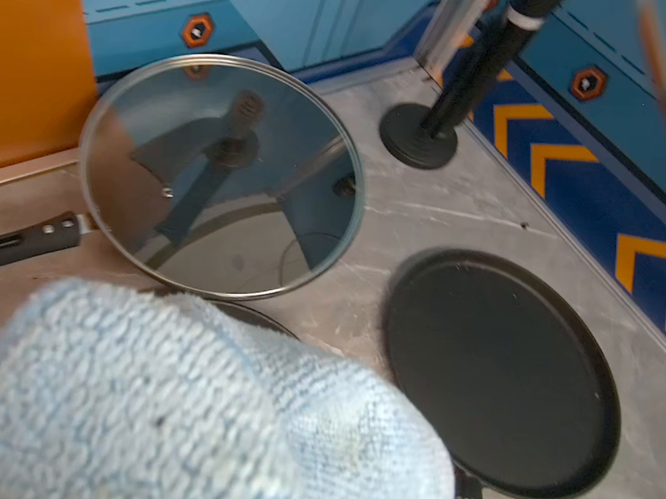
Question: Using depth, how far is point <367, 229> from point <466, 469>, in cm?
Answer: Approximately 26.7cm.

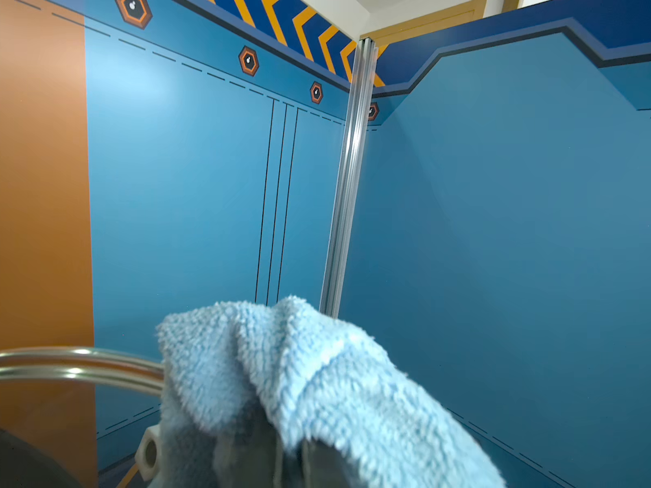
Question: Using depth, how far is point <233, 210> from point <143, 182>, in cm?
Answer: Approximately 17.6cm.

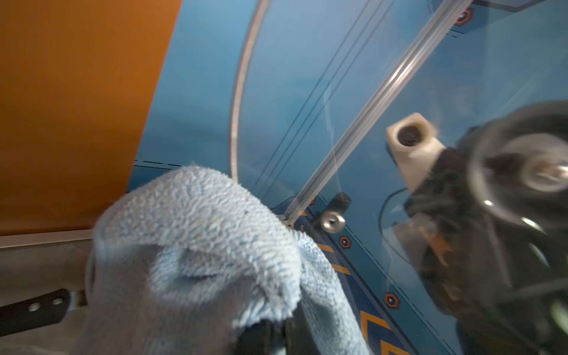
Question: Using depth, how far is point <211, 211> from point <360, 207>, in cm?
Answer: Approximately 69.0cm.

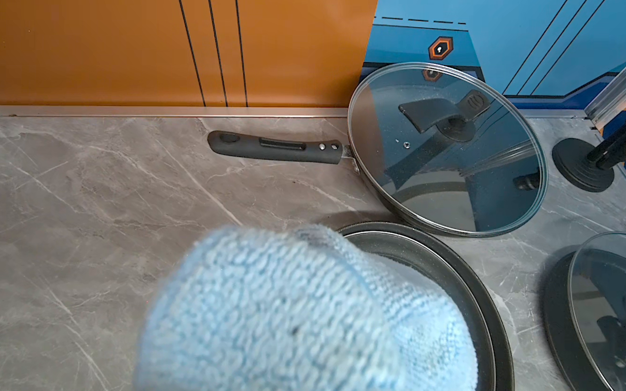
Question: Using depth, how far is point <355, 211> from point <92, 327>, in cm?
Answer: Approximately 34.6cm.

